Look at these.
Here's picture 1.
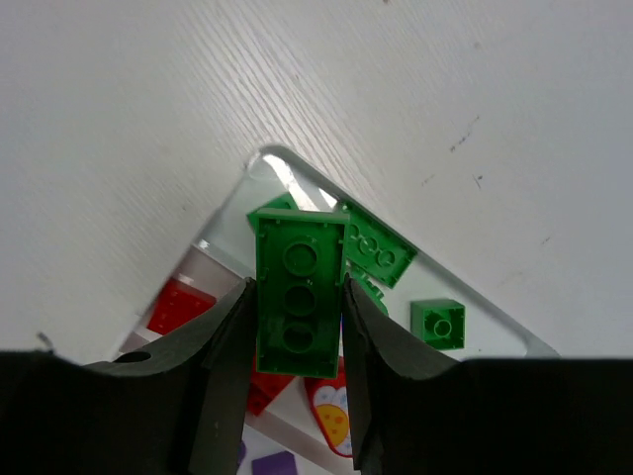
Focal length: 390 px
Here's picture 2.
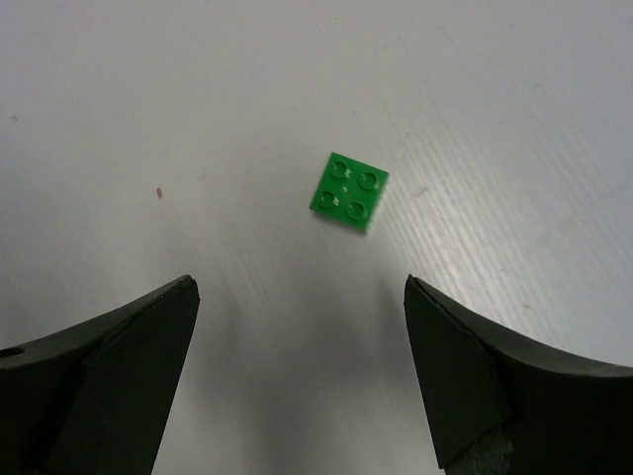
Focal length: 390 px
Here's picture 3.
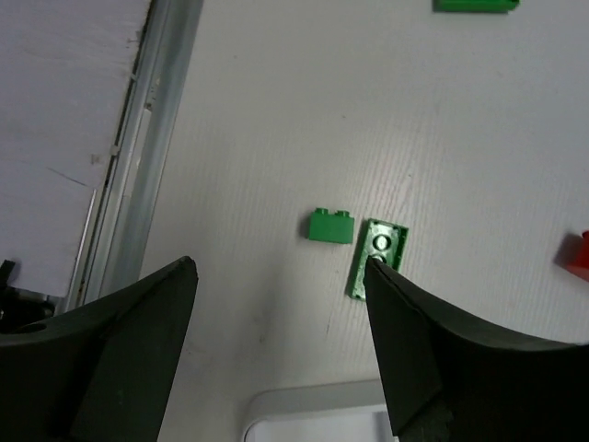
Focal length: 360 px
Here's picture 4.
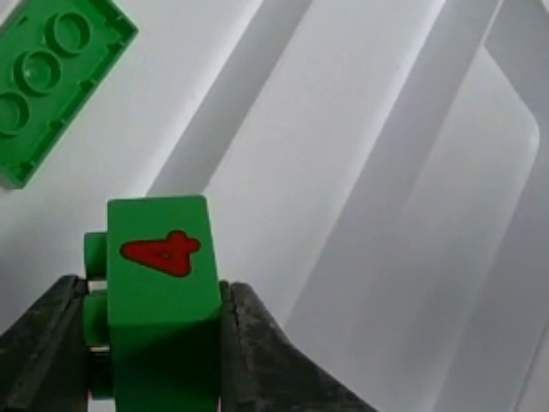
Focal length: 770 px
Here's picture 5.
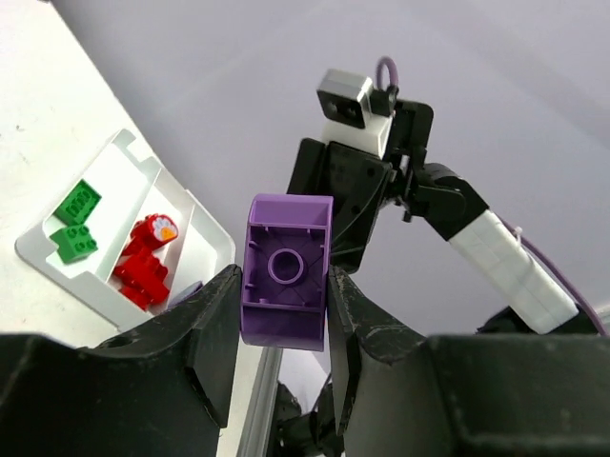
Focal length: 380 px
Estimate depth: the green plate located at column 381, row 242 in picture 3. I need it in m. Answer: As far as I can tell, the green plate located at column 381, row 242 in picture 3 is 0.29 m from the camera.
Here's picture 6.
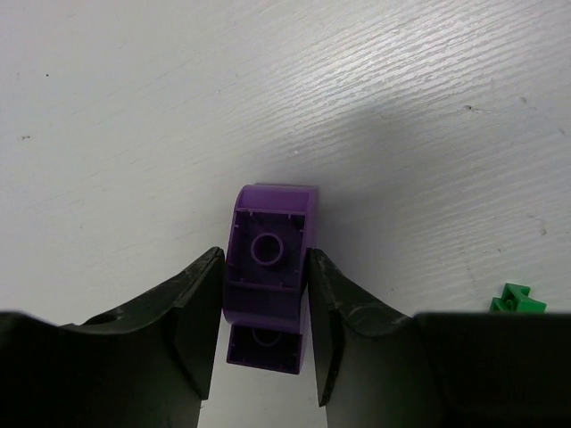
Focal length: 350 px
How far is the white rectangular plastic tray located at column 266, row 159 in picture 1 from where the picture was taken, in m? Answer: As far as I can tell, the white rectangular plastic tray located at column 266, row 159 in picture 1 is 0.26 m from the camera.
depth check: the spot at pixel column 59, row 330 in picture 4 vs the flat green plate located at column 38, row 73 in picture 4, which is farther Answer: Between the spot at pixel column 59, row 330 in picture 4 and the flat green plate located at column 38, row 73 in picture 4, the object deeper in the scene is the flat green plate located at column 38, row 73 in picture 4.
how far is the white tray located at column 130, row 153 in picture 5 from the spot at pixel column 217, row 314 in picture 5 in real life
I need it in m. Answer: The distance of the spot at pixel column 217, row 314 in picture 5 from the white tray located at column 130, row 153 in picture 5 is about 0.54 m.
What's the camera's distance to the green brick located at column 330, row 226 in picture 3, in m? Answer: The distance between the camera and the green brick located at column 330, row 226 in picture 3 comes out to 0.26 m.
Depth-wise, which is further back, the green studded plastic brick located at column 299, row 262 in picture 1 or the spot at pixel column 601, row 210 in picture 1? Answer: Checking the green studded plastic brick located at column 299, row 262 in picture 1 against the spot at pixel column 601, row 210 in picture 1, the farther from the camera turns out to be the spot at pixel column 601, row 210 in picture 1.
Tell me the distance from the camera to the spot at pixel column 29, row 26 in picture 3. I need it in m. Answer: The spot at pixel column 29, row 26 in picture 3 has a depth from the camera of 0.29 m.
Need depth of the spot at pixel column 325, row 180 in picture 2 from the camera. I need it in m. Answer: The depth at the spot at pixel column 325, row 180 in picture 2 is 0.20 m.
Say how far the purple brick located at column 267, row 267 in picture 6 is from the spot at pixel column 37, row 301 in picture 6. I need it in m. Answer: In the real scene, the purple brick located at column 267, row 267 in picture 6 and the spot at pixel column 37, row 301 in picture 6 are separated by 0.18 m, point to point.
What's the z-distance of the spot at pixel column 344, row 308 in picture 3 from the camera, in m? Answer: The camera sees the spot at pixel column 344, row 308 in picture 3 at a depth of 0.29 m.
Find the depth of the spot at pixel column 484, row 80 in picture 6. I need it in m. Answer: The distance from the camera to the spot at pixel column 484, row 80 in picture 6 is 0.13 m.
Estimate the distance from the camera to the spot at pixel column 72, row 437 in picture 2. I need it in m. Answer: As far as I can tell, the spot at pixel column 72, row 437 in picture 2 is 0.07 m from the camera.
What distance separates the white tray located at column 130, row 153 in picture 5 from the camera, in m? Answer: The camera is separated from the white tray located at column 130, row 153 in picture 5 by 0.56 m.
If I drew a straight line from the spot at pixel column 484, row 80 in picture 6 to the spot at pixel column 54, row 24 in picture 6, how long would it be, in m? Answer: The spot at pixel column 54, row 24 in picture 6 lies at a distance from the spot at pixel column 484, row 80 in picture 6 of about 0.20 m.
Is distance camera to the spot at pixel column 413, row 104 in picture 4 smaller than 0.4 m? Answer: Yep.
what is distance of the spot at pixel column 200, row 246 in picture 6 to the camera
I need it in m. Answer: Measured from the camera, the spot at pixel column 200, row 246 in picture 6 is 0.18 m away.
